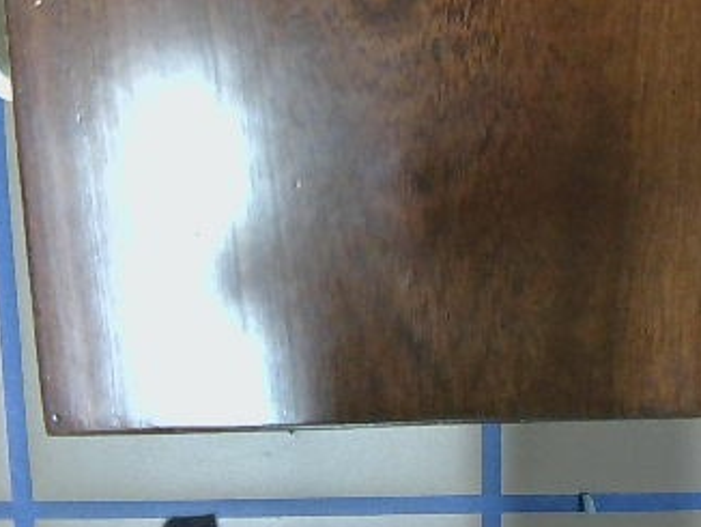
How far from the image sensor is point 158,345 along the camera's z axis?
290 mm

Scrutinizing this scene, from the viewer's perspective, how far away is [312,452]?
0.53 meters

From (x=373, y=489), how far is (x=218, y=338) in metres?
0.26

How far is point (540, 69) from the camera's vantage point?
0.26m

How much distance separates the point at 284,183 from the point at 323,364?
5.3 cm

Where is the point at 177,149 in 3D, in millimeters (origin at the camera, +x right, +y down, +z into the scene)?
(-47, -31, 277)

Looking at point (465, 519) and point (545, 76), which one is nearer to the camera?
point (545, 76)

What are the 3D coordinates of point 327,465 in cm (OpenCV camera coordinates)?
(-1.1, 10.4, 52.9)

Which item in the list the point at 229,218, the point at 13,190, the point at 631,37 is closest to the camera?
the point at 631,37

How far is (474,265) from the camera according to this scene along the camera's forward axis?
0.28 meters

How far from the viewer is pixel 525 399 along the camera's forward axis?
0.28 m

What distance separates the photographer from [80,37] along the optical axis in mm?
272

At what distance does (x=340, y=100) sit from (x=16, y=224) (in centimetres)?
29.4

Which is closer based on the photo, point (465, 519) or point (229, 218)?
point (229, 218)

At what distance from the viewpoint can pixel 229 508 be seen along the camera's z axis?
0.54 m

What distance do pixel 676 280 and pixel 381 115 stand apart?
0.09 metres

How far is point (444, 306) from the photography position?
28.1 centimetres

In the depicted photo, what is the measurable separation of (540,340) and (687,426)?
10.33 inches

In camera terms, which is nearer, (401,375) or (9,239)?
(401,375)

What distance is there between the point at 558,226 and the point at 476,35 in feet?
0.19

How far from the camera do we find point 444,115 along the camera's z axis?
26.8cm

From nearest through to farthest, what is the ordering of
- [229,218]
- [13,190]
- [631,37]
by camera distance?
[631,37] < [229,218] < [13,190]

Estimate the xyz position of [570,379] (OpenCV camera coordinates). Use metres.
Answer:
(0.063, 0.033, 0.283)
